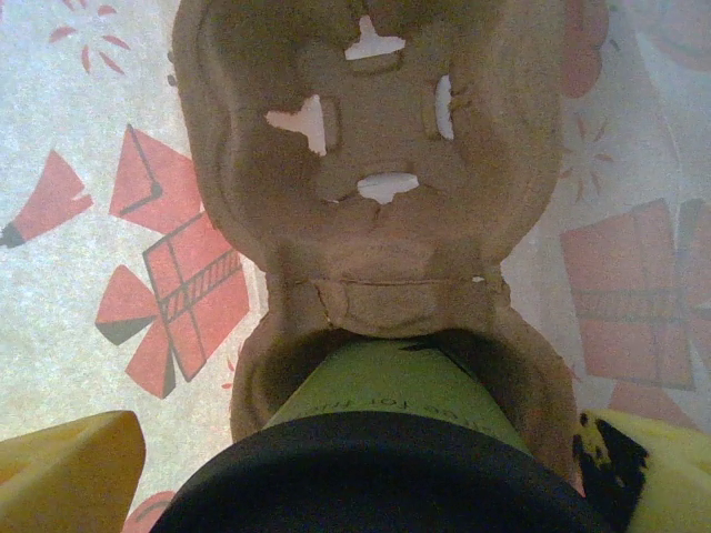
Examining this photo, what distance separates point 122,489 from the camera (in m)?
0.087

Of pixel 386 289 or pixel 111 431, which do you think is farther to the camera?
pixel 386 289

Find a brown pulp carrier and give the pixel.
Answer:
(367,133)

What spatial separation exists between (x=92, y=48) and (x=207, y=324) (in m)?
0.136

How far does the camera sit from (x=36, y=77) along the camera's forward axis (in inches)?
7.83

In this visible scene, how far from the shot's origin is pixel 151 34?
0.190m

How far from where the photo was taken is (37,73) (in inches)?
7.81

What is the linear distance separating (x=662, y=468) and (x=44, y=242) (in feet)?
0.815

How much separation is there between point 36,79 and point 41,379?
148 millimetres

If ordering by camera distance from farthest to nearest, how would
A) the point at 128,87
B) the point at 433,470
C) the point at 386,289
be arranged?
1. the point at 128,87
2. the point at 386,289
3. the point at 433,470

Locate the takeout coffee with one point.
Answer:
(388, 388)

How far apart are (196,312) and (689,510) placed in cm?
19.7

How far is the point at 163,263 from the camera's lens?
0.209 metres

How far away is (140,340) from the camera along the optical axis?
0.218 meters

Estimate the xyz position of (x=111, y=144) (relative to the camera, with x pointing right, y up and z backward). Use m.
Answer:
(-0.113, 0.058, -0.205)

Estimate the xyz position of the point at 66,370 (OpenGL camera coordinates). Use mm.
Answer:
(-147, -53, -223)

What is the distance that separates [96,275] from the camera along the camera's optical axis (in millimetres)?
213

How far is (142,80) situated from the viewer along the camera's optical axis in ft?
0.646

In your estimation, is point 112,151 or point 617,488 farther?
point 112,151
